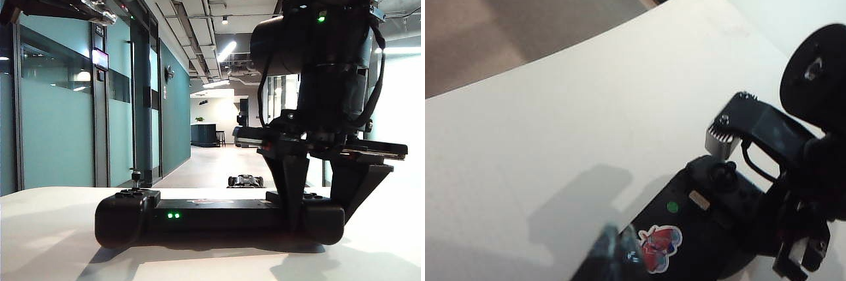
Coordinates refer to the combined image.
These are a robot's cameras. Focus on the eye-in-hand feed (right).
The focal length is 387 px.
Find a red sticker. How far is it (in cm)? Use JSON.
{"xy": [660, 246], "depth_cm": 31.8}
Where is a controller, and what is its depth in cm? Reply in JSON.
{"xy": [693, 239], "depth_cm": 33.0}
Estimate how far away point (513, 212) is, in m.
0.322
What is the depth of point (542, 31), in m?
1.455
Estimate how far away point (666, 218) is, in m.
0.336
